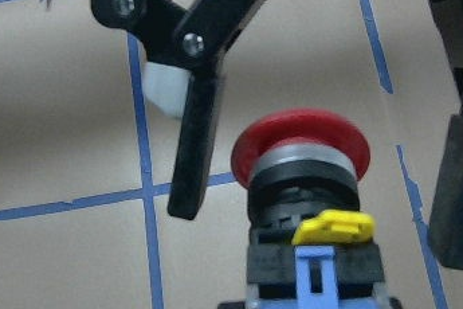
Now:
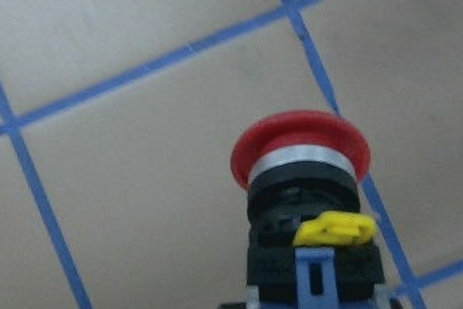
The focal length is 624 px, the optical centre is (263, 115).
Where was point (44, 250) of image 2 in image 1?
out of view
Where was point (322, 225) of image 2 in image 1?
moved
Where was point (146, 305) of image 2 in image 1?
out of view
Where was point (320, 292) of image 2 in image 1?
moved
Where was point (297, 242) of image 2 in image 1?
moved
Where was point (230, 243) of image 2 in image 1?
out of view
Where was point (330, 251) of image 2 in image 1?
moved
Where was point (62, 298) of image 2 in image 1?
out of view
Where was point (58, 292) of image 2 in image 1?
out of view
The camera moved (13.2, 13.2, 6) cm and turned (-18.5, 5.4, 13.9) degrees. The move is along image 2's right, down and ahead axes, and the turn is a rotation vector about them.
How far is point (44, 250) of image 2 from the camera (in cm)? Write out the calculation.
In image 1: out of view, so can't triangulate
Estimated depth ≈ 49.0 cm
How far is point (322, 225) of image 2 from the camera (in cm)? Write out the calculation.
In image 1: it moved, so can't triangulate
Estimated depth ≈ 14.1 cm
